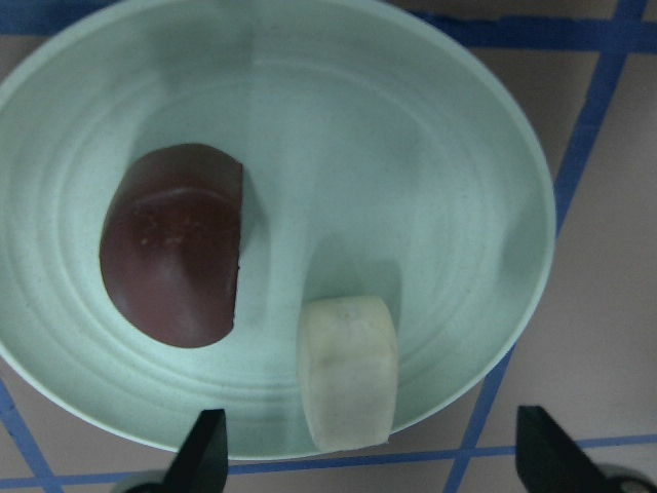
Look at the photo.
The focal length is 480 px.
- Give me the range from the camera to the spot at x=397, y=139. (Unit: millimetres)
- Its depth is about 160 mm.
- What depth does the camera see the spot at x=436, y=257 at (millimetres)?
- Close to 192 mm.
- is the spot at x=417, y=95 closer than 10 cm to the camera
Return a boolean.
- false
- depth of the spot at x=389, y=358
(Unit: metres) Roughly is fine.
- It's about 0.17 m away.
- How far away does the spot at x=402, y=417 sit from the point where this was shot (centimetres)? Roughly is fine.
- 22 cm.
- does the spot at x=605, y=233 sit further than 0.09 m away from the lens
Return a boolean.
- true
